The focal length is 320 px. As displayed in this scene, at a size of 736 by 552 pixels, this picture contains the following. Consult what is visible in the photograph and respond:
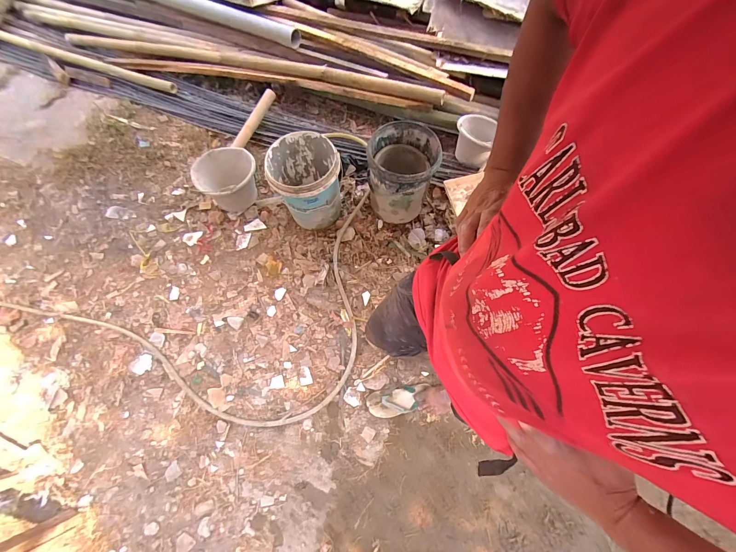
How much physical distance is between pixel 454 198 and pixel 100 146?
1880mm

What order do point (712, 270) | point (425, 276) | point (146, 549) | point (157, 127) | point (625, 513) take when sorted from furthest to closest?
point (157, 127), point (146, 549), point (425, 276), point (625, 513), point (712, 270)

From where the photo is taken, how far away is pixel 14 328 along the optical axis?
4.636ft

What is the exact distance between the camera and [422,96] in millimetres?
1675

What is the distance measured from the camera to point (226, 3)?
1751mm

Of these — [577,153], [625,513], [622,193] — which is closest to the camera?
[622,193]

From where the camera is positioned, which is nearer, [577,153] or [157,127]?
[577,153]

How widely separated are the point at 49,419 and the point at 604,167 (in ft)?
6.10

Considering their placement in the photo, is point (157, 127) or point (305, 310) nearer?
point (305, 310)

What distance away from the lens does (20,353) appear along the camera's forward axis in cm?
137.2

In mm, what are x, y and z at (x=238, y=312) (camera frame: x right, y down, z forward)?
(-574, 160, 1436)

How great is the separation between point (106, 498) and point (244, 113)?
1847 mm

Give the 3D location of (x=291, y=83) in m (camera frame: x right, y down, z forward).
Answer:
(-0.432, -1.089, 1.836)

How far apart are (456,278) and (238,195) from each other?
4.980 feet

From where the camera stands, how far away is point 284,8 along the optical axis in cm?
180.2

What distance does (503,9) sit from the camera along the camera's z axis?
67.19 inches

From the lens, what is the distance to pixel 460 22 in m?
1.73

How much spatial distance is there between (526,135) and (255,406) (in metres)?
1.29

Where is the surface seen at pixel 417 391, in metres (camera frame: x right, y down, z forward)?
(0.197, 0.459, 1.288)

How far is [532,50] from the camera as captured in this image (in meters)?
0.41

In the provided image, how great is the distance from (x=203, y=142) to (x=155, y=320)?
985 millimetres

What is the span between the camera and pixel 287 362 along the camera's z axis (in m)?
1.36

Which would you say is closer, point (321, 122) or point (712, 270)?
point (712, 270)
